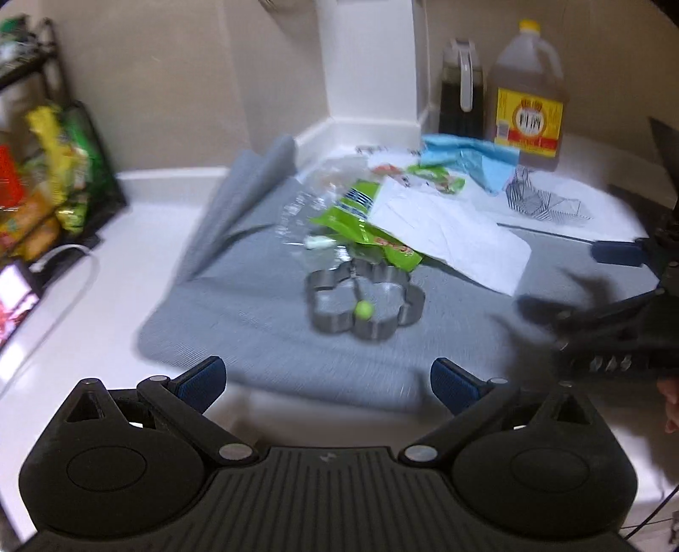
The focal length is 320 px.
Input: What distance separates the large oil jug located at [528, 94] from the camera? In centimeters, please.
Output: About 34.8 centimeters.
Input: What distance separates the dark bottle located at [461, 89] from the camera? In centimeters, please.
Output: About 38.8 centimeters.
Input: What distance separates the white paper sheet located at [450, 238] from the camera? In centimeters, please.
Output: About 26.4 centimeters.
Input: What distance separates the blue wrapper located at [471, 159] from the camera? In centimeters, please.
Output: About 36.1 centimeters.
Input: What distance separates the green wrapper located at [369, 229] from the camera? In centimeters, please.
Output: About 27.1 centimeters.
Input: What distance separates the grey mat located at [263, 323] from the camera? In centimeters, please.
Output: About 21.8 centimeters.
